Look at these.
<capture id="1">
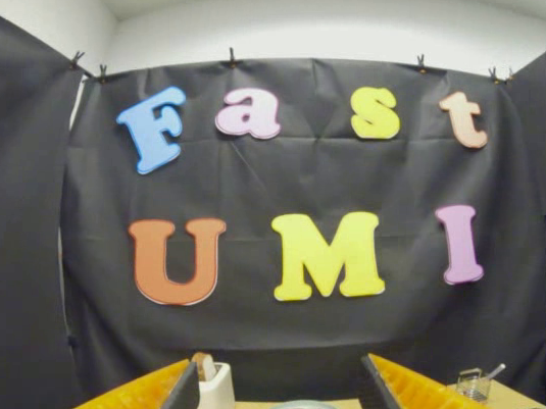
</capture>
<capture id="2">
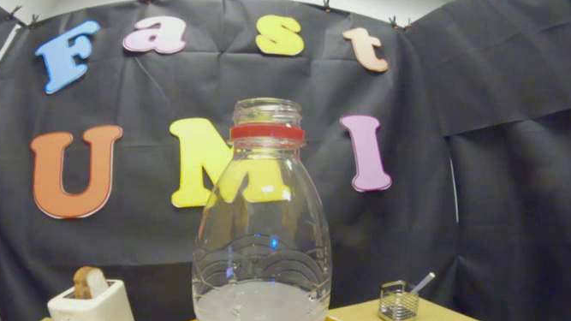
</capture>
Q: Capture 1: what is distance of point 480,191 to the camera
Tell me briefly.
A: 1010 mm.
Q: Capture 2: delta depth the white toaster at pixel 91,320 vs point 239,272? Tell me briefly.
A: Roughly 235 mm.
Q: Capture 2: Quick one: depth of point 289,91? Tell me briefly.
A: About 935 mm.
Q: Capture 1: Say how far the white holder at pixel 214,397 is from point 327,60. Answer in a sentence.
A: The distance is about 1368 mm.
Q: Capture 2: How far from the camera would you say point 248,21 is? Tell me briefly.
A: 972 mm, roughly.
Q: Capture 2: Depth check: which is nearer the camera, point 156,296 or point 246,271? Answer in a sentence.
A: Point 246,271 sits closer.
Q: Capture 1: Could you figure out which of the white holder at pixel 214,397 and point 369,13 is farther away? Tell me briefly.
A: Point 369,13, by depth.
